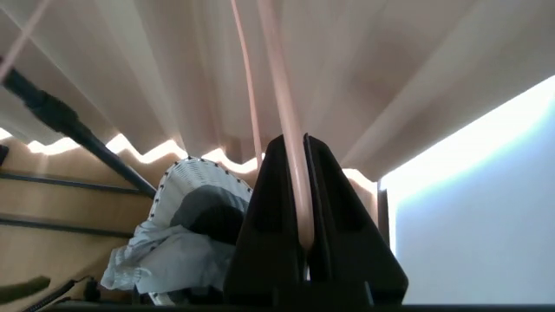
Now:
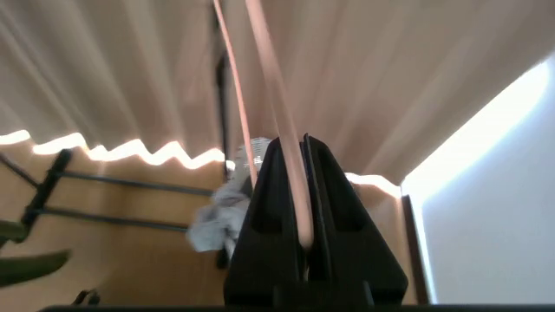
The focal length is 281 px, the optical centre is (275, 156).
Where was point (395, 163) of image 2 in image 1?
[374, 158]
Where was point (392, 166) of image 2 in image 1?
[370, 161]
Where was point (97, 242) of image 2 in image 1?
[43, 249]
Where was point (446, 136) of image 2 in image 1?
[429, 143]
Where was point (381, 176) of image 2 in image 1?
[357, 170]
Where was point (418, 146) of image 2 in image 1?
[398, 148]
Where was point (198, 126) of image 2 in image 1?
[143, 120]
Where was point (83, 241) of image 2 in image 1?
[27, 249]
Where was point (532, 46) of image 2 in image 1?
[551, 56]
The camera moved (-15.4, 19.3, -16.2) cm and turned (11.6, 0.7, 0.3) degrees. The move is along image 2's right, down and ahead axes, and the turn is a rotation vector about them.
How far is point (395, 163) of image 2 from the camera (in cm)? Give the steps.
Match in image 1: (374, 158)
Lens distortion: small
Corrected for the turn = (374, 158) rotated by (-11.6, -0.7, -0.3) degrees = (372, 215)
Parallax in y = 215 - 163 = 52 px
Pixels from centre = 215 - 156 = 59 px
Depth = (focal length * move down - pixels from centre * move ahead) / parallax = (281 * 19.3 - 59 * (-16.2)) / 52 = (5423.3 - (-955.8)) / 52 = 6379.1 / 52 = 122.7 cm
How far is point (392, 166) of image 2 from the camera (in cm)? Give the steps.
Match in image 1: (370, 161)
Lens distortion: small
Corrected for the turn = (370, 161) rotated by (-11.6, -0.7, -0.3) degrees = (369, 218)
Parallax in y = 218 - 166 = 52 px
Pixels from centre = 218 - 156 = 62 px
Depth = (focal length * move down - pixels from centre * move ahead) / parallax = (281 * 19.3 - 62 * (-16.2)) / 52 = (5423.3 - (-1004.4)) / 52 = 6427.7 / 52 = 123.6 cm
